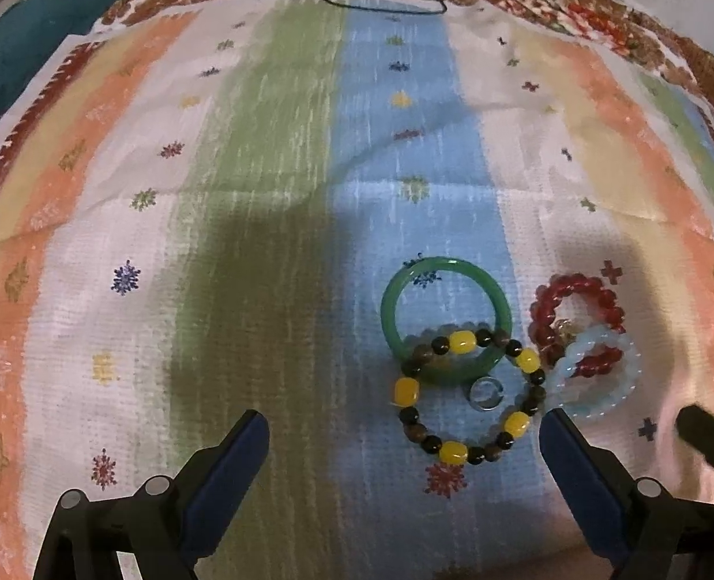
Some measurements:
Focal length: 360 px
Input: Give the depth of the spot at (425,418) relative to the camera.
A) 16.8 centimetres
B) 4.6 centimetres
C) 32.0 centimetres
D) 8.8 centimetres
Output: A
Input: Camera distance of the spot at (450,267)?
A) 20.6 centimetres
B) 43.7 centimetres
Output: A
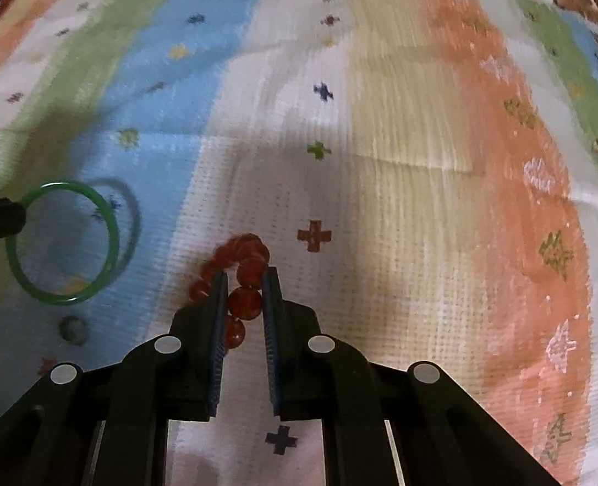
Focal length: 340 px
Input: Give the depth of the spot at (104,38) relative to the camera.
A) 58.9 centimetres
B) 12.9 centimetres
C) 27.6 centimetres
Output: C
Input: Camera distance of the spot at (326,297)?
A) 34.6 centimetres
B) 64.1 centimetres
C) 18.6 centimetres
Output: C
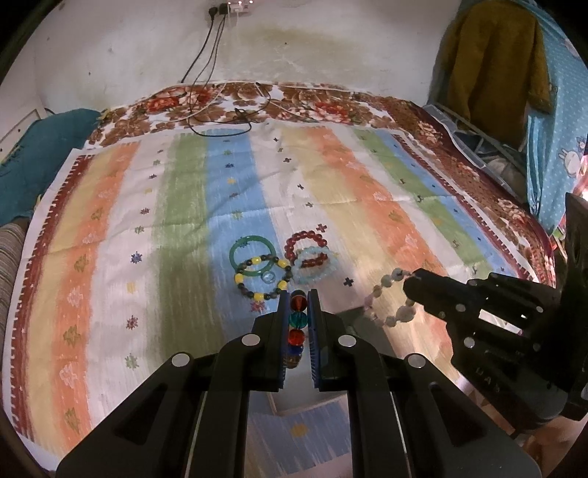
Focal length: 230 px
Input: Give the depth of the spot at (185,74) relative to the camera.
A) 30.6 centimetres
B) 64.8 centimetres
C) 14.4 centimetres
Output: B
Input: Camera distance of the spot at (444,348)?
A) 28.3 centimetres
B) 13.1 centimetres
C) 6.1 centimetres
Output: A
